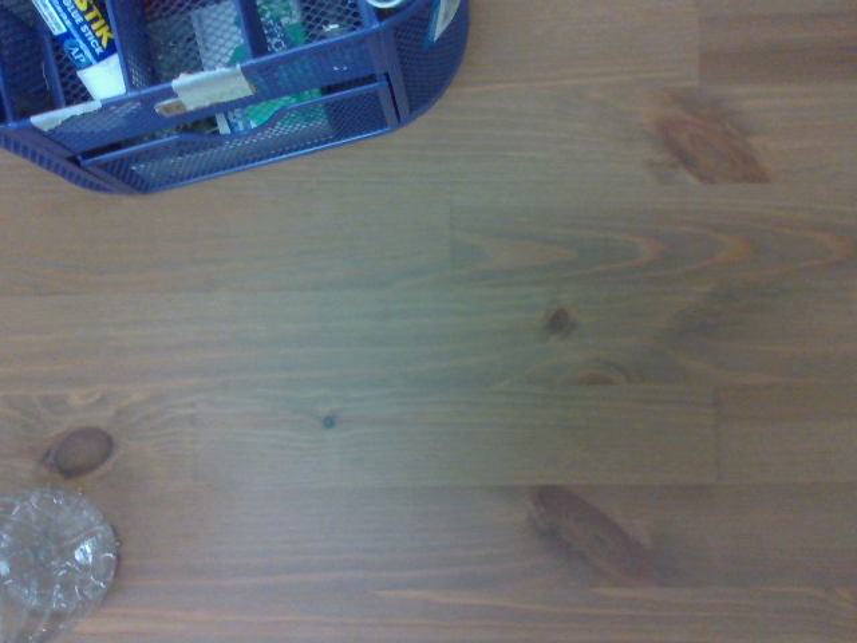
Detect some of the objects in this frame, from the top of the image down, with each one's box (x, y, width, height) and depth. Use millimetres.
1. blue mesh desk organizer: [0, 0, 469, 194], 286 mm
2. clear plastic bottle: [0, 489, 118, 154], 358 mm

